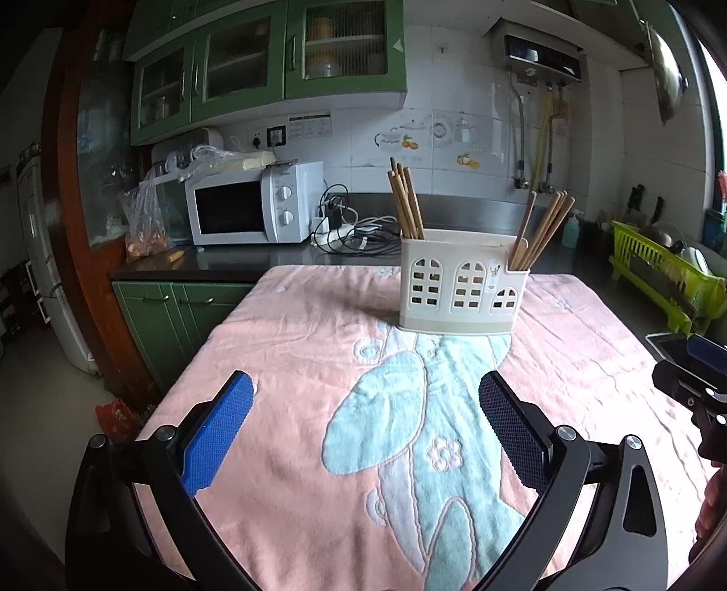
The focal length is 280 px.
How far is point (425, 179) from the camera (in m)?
1.055
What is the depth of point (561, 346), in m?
0.365
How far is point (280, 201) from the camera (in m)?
0.771
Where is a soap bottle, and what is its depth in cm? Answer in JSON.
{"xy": [571, 230], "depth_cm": 89.0}
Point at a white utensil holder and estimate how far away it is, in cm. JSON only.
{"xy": [458, 284], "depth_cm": 37.5}
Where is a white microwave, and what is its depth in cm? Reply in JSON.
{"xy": [263, 206], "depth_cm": 76.9}
